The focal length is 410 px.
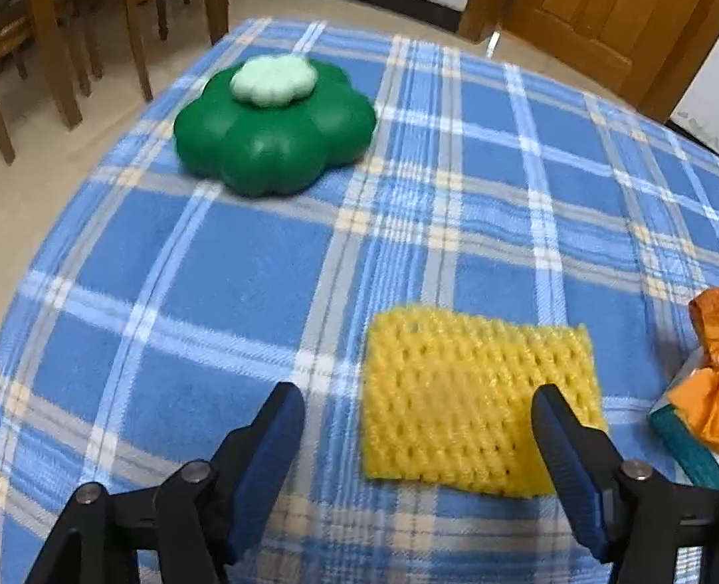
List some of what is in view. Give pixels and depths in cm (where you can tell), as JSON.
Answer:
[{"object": "blue plaid table", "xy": [461, 216], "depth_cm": 17.4}, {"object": "yellow foam net", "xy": [468, 409]}, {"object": "green flower-shaped container", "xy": [275, 127], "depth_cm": 15.7}]

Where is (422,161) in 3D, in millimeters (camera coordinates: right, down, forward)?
(30, -64, 192)

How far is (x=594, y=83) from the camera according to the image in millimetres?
1486

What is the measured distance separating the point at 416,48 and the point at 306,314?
230mm

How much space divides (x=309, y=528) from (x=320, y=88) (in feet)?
0.584

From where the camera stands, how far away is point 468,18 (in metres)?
1.438

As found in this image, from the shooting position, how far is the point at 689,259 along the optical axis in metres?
0.178

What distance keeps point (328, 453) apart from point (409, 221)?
0.099 meters

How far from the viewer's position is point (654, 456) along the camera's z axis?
12.0 cm

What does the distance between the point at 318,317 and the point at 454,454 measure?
6.6 cm

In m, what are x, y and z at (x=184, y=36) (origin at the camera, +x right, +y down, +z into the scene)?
(-0.787, -1.052, 1.371)

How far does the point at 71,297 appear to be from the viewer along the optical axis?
13.7 cm

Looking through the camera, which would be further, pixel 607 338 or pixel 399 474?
pixel 607 338

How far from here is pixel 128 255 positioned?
0.491 ft

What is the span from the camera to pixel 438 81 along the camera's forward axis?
23.8 centimetres

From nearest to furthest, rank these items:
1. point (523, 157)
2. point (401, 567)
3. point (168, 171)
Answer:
point (401, 567), point (168, 171), point (523, 157)

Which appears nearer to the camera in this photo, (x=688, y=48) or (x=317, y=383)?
(x=317, y=383)

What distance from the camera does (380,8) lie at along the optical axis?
1.612 meters
